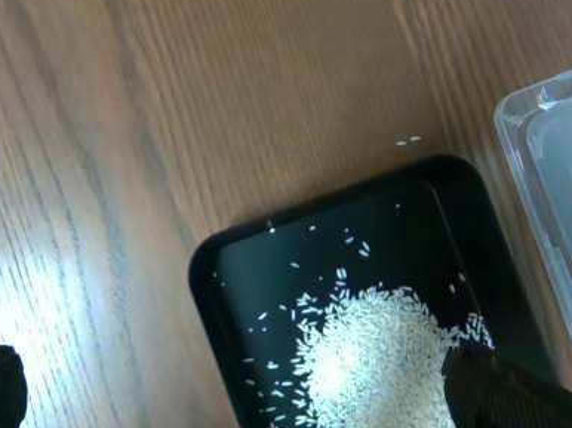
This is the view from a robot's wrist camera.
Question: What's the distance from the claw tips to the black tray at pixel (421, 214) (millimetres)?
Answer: 263mm.

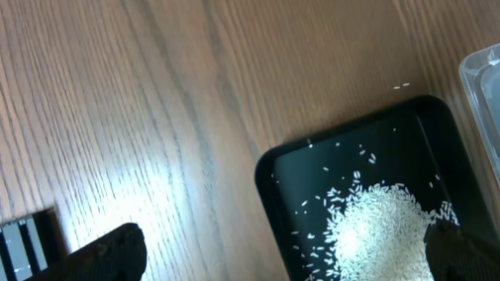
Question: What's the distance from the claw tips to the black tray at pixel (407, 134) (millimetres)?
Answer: 261mm.

